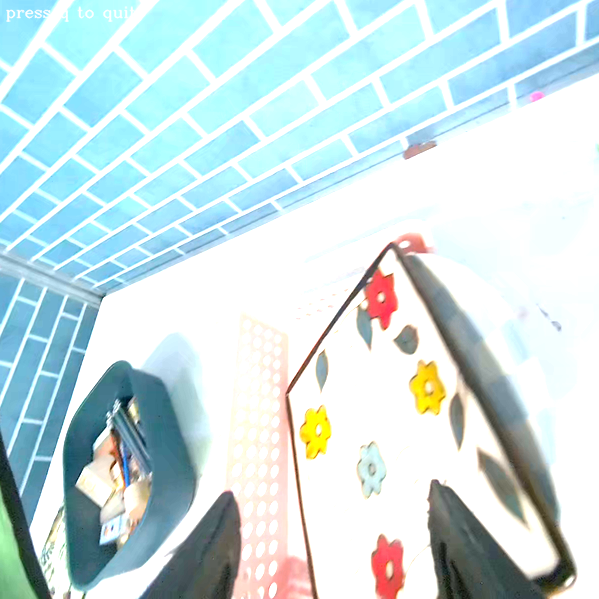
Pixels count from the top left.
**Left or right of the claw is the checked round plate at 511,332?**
It's right for the checked round plate at 511,332.

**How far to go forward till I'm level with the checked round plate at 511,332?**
9.8cm ahead.

